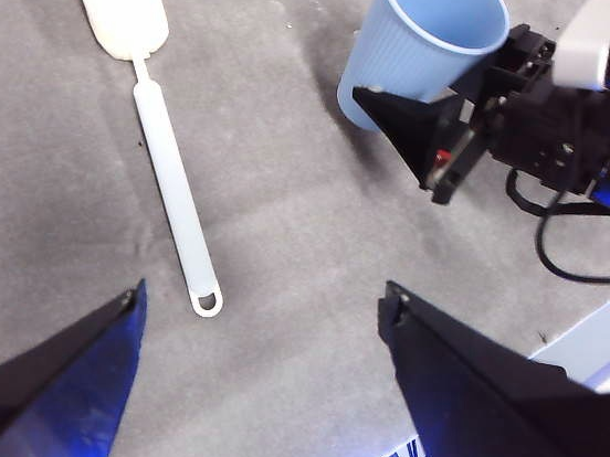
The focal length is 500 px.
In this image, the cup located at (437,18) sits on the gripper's right.
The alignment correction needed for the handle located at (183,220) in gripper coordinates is 5.2 centimetres to the left and 5.4 centimetres down.
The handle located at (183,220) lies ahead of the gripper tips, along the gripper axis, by 18.1 centimetres.
